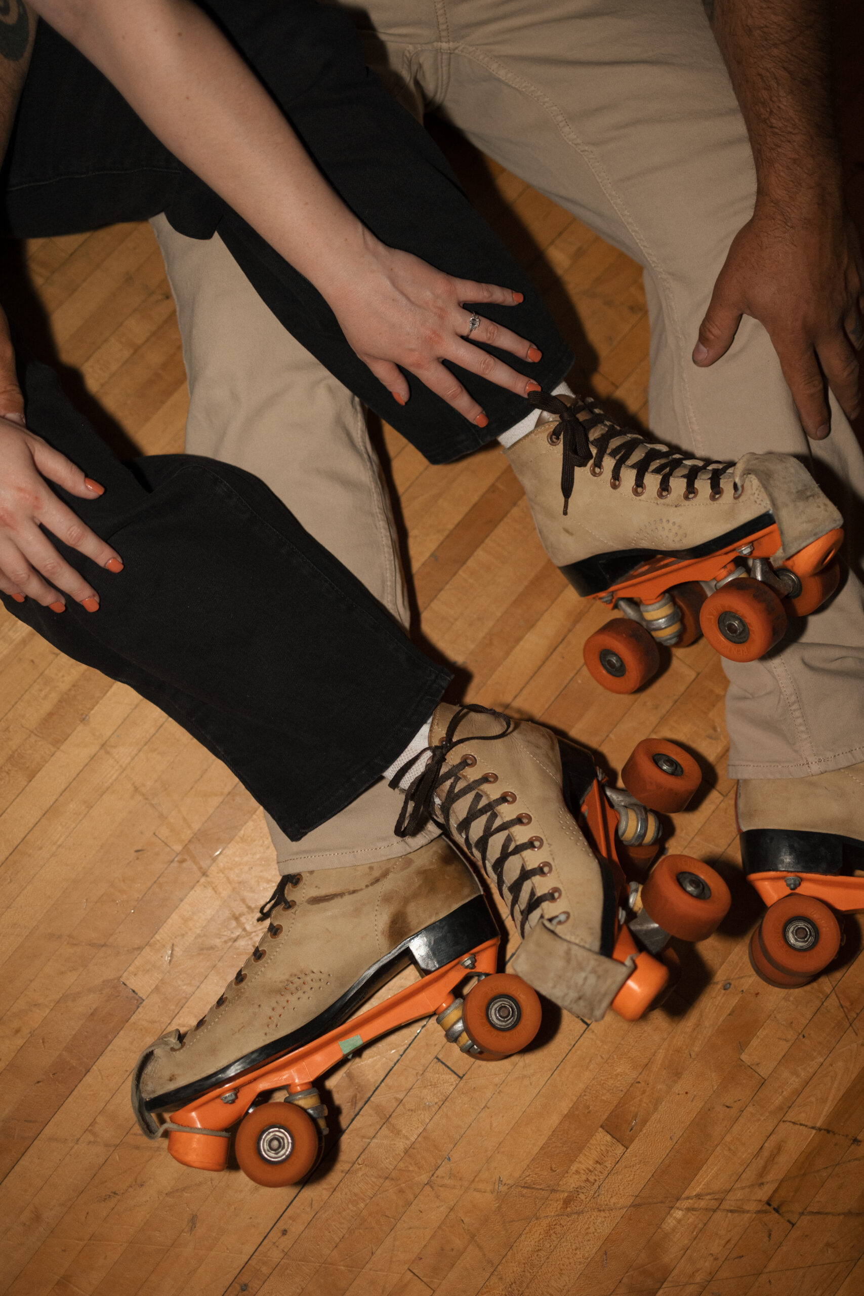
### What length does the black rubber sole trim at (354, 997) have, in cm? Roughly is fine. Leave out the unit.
27

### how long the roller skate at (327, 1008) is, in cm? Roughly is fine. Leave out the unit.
28

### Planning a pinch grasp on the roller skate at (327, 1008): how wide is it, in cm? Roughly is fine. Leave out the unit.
12

